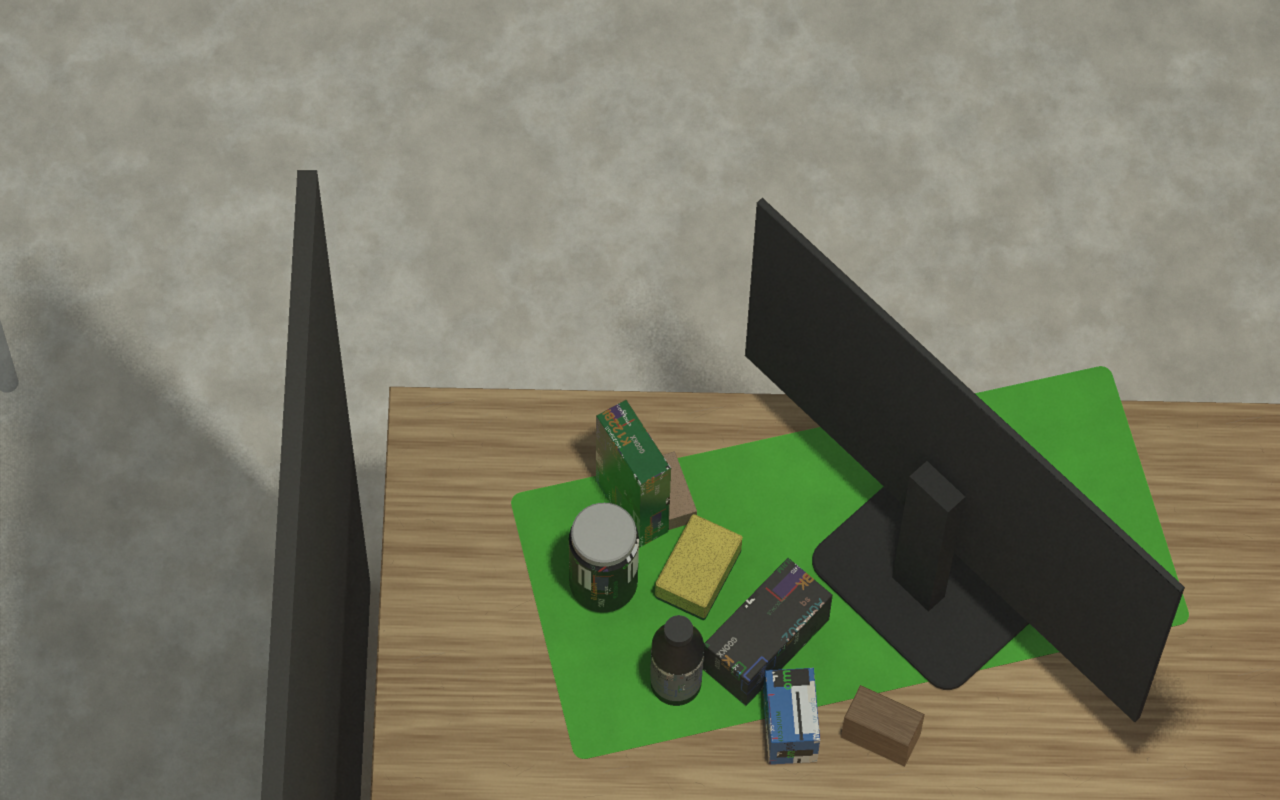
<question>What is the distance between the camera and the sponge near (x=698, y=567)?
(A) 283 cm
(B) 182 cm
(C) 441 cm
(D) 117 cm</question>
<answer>(C)</answer>
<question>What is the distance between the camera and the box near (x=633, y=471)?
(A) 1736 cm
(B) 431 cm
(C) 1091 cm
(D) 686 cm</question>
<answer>(B)</answer>
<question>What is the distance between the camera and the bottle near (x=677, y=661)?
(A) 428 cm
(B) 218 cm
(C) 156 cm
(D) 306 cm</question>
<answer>(A)</answer>
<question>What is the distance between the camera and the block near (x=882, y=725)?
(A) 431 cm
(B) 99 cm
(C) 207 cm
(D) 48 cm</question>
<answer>(A)</answer>
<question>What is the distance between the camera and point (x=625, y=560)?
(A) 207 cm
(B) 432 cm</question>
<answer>(B)</answer>
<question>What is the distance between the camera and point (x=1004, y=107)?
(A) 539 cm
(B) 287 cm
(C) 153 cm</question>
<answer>(A)</answer>
